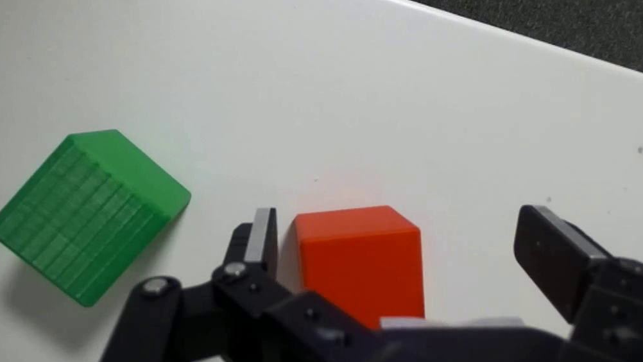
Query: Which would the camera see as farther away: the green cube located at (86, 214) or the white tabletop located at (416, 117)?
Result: the white tabletop
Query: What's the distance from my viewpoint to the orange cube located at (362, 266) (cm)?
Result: roughly 17.7cm
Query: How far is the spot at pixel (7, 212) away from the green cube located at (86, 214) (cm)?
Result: roughly 2.9cm
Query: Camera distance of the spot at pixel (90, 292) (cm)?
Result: roughly 16.7cm
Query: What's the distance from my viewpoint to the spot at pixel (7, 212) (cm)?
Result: roughly 16.0cm
